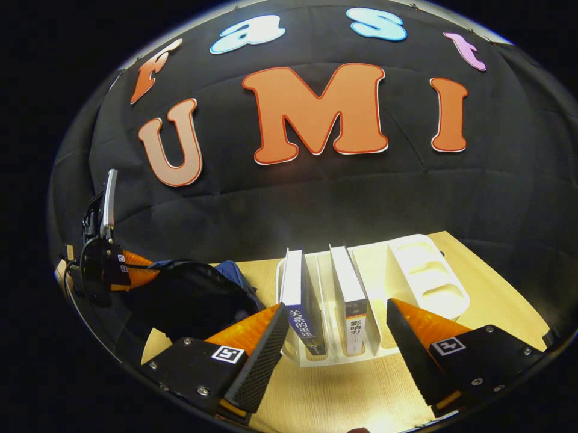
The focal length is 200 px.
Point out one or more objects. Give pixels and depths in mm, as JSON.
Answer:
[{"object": "blue-spined book", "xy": [297, 294], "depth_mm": 249}, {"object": "bookshelf", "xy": [423, 270], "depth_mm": 310}, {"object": "white-spined book", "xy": [351, 300], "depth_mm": 217}]

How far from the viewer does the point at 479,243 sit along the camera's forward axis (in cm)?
55.4

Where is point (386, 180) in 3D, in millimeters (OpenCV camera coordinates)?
(285, -124, 510)

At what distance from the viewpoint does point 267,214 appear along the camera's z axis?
0.615m

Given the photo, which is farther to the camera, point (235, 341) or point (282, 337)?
point (282, 337)

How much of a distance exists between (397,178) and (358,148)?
16.7 centimetres

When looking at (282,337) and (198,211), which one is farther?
(198,211)

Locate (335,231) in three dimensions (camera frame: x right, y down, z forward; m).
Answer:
(0.156, 0.059, 0.632)

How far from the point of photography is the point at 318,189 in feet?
1.796

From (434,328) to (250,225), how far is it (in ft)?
2.013

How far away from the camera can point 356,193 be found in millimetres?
543

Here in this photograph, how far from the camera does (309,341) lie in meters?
0.289

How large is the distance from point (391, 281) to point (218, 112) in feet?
2.205

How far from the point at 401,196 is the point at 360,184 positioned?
0.154 m

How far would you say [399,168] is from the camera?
0.482 meters

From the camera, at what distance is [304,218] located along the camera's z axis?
0.613 meters

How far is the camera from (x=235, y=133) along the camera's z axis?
1.542ft

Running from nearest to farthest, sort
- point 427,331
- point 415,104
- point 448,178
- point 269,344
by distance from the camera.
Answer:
point 427,331 → point 269,344 → point 415,104 → point 448,178
